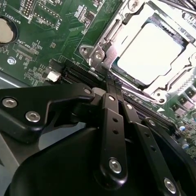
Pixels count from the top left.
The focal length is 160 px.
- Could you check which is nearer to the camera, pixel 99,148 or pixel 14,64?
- Pixel 99,148.
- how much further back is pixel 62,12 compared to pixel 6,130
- 2.3 inches.
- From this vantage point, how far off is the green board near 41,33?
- 5.4 inches.
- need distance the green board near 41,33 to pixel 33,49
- 0.7 inches.
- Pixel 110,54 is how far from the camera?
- 5.4 inches.
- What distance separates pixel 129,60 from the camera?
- 5.5 inches.
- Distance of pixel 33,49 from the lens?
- 5.7 inches.
